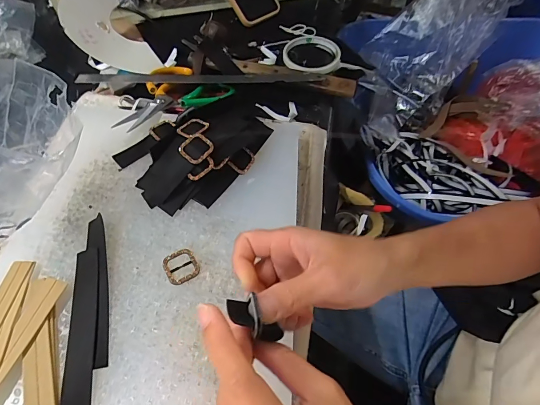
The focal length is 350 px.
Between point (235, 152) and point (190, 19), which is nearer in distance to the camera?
point (235, 152)

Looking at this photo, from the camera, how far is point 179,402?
24.5 cm

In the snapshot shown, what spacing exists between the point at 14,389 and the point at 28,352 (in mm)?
25

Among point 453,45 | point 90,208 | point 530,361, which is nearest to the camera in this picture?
point 530,361

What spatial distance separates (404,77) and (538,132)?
273 mm

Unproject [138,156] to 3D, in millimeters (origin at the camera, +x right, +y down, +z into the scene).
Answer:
(-139, -48, 354)

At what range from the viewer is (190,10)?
1.901 feet

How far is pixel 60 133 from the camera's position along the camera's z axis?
0.928 feet

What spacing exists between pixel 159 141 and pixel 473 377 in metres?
0.392

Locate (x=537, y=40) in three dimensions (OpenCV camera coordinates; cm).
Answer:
(56.7, -34.6, 78.3)

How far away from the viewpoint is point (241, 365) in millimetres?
162

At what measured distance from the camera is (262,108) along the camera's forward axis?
0.474 metres

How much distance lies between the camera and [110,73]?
45.7 centimetres

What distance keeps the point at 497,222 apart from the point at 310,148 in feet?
0.646

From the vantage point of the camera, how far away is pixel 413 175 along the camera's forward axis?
628 mm

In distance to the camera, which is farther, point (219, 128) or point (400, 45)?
point (400, 45)

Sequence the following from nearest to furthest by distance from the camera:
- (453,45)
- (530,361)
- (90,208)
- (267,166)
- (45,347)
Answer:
(45,347) < (530,361) < (90,208) < (267,166) < (453,45)

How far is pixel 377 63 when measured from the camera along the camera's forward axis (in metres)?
0.741

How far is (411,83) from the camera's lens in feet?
2.377

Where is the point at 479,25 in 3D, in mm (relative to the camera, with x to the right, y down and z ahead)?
(391, -332, 681)

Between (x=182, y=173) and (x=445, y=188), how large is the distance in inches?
19.52

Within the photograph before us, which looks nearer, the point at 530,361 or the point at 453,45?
the point at 530,361

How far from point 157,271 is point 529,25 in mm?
944
